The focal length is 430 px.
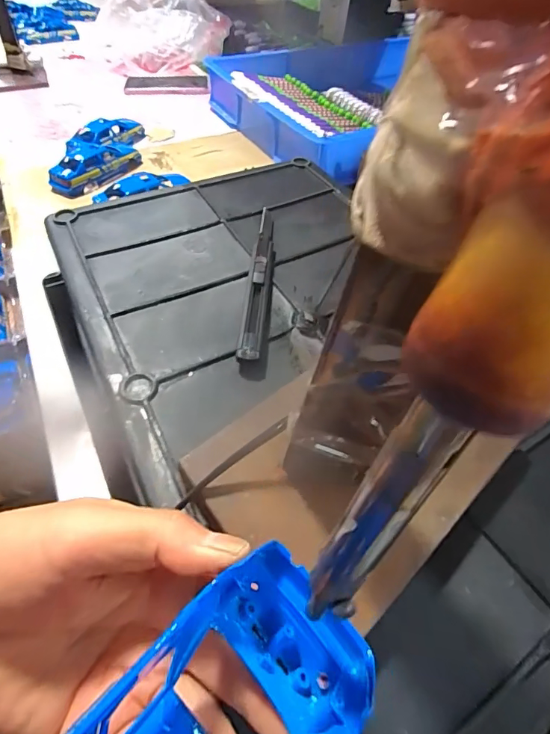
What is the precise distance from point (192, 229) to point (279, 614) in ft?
0.921

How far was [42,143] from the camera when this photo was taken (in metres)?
0.609

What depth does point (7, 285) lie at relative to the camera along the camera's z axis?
2.307ft

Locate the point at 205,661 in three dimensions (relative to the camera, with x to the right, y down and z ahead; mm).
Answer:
(-24, 94, 164)

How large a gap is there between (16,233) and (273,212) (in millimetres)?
335

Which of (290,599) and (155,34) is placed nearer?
(290,599)

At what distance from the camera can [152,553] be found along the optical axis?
14.8cm

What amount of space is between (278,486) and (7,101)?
0.901 meters

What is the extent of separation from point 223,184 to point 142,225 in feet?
0.319

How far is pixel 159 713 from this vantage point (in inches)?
5.45

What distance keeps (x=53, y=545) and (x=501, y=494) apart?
8.29 inches

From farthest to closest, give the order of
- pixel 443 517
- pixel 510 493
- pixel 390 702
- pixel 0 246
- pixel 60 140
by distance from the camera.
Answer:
pixel 0 246 → pixel 60 140 → pixel 510 493 → pixel 443 517 → pixel 390 702

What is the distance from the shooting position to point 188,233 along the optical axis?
1.133ft

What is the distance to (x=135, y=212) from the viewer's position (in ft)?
1.173

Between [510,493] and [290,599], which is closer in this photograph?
[290,599]

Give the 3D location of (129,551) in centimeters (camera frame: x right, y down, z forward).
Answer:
(-4.6, 5.5, 14.8)

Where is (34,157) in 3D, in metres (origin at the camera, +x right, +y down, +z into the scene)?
(-0.361, -0.316, 0.582)

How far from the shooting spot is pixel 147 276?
31.4cm

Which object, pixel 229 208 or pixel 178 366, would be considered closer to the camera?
pixel 178 366

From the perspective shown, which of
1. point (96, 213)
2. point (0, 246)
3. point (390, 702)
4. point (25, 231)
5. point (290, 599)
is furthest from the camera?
point (0, 246)

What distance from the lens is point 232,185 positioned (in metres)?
0.395

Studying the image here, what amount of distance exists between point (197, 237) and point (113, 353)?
134 millimetres

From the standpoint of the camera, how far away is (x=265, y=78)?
690mm
